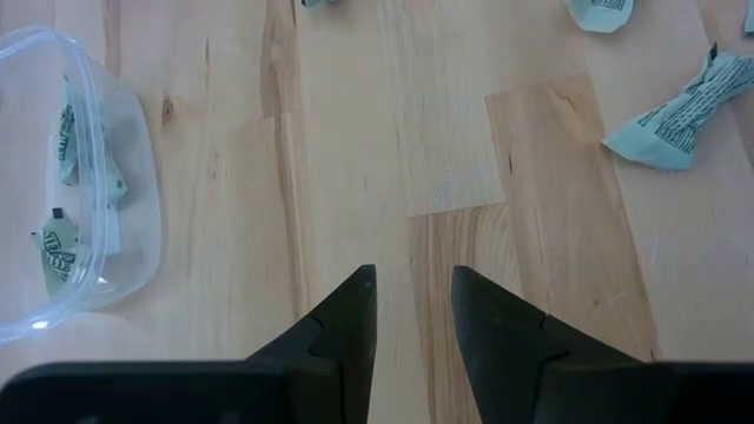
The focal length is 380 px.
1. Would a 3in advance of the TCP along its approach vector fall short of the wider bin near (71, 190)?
Yes
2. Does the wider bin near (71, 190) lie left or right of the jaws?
From what I can see, left.
